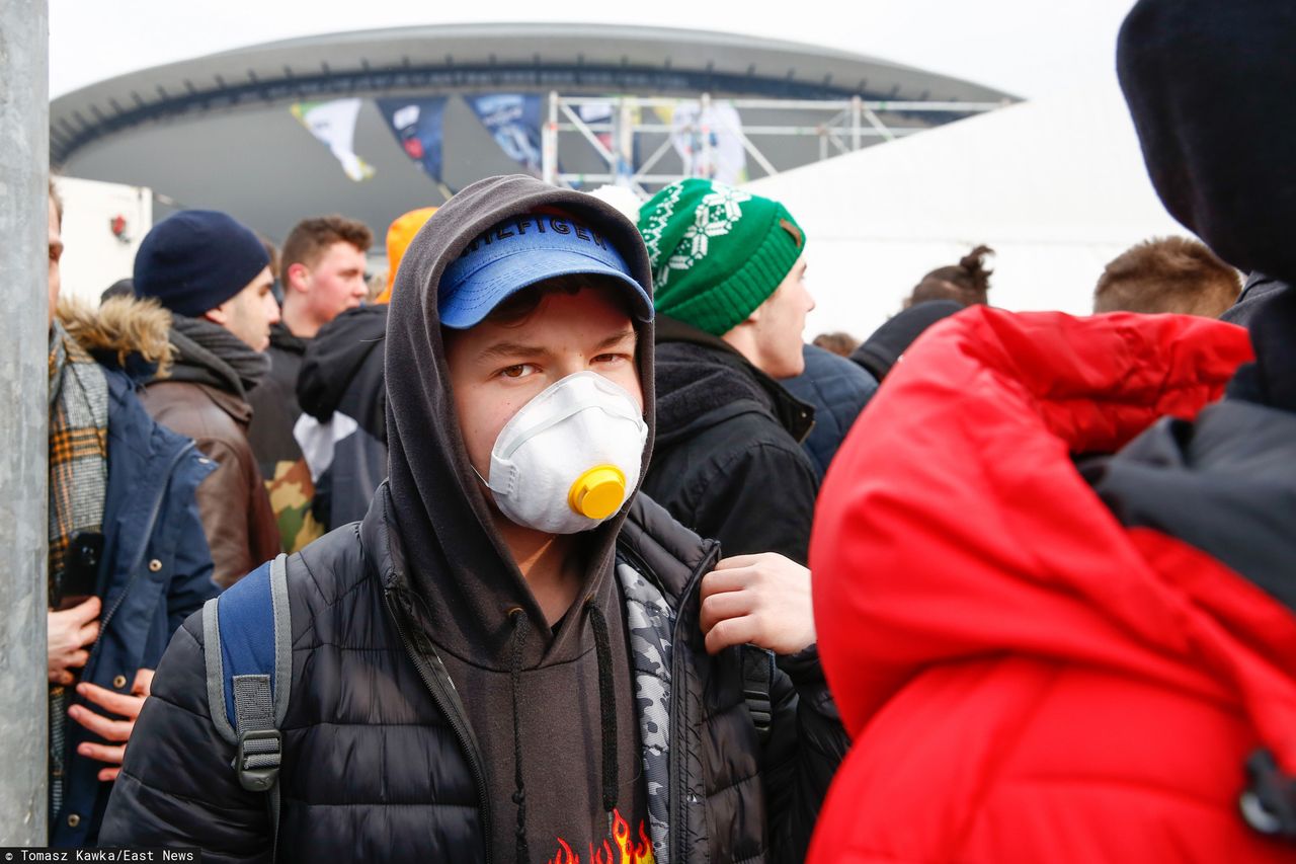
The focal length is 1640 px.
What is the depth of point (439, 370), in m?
1.566
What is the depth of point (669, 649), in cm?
161.8
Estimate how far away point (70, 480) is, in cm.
209.9
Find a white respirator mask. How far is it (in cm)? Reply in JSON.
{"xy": [569, 456], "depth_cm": 156.8}
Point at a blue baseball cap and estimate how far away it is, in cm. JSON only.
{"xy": [528, 264], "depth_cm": 157.3}
